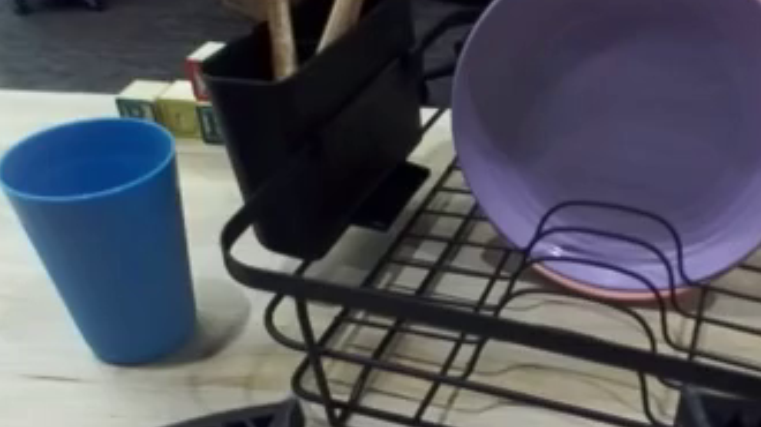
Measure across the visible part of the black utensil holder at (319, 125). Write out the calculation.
Physical size ≈ 13.2 cm
Edges: (296, 6), (369, 225)
Apparent size = √((369 − 296)² + (225 − 6)²) = 231 px
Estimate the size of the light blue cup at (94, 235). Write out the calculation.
Physical size ≈ 11.6 cm
Edges: (80, 121), (111, 361)
Apparent size = √((111 − 80)² + (361 − 121)²) = 242 px
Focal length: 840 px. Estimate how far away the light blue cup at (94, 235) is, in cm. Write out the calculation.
Distance = focal length × physical size / apparent size = 840 × 11.6 / 242 = 40.3 cm
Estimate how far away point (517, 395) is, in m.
0.397
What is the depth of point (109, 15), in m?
3.199
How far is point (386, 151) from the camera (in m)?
0.482
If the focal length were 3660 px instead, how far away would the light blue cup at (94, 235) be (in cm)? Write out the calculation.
Distance = focal length × physical size / apparent size = 3660 × 11.6 / 242 = 175.4 cm
